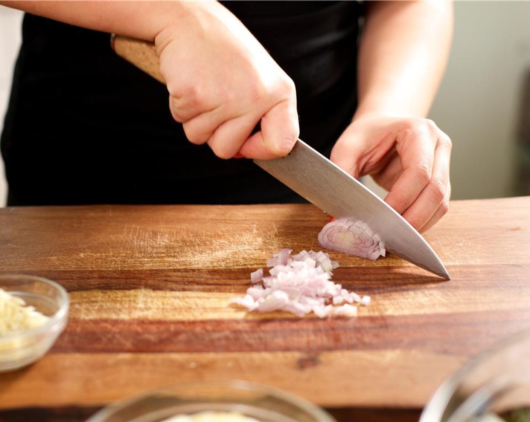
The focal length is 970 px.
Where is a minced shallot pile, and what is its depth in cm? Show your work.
Position in the image: (300, 286)
Edges: (252, 282), (369, 296)
Size in pixels = √((369 - 252)² + (296 - 282)²) = 118 px
Physical size ≈ 8.4 cm
Depth = focal length × physical size / size in pixels = 970 × 8.4 / 118 = 69.1 cm
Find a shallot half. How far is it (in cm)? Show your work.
Position in the image: (352, 239)
Edges: (321, 230), (385, 249)
Size in pixels = √((385 - 321)² + (249 - 230)²) = 67 px
Physical size ≈ 5.2 cm
Depth = focal length × physical size / size in pixels = 970 × 5.2 / 67 = 75.3 cm
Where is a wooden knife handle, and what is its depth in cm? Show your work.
Position in the image: (138, 54)
Edges: (111, 35), (165, 80)
Size in pixels = √((165 - 111)² + (80 - 35)²) = 70 px
Physical size ≈ 5.7 cm
Depth = focal length × physical size / size in pixels = 970 × 5.7 / 70 = 79.0 cm
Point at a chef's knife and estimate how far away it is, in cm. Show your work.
Position in the image: (320, 181)
Edges: (113, 37), (447, 274)
Size in pixels = √((447 - 113)² + (274 - 37)²) = 410 px
Physical size ≈ 31.7 cm
Depth = focal length × physical size / size in pixels = 970 × 31.7 / 410 = 75.0 cm
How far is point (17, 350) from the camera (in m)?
0.596
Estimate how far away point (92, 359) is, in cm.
61.8
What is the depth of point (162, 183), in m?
0.947
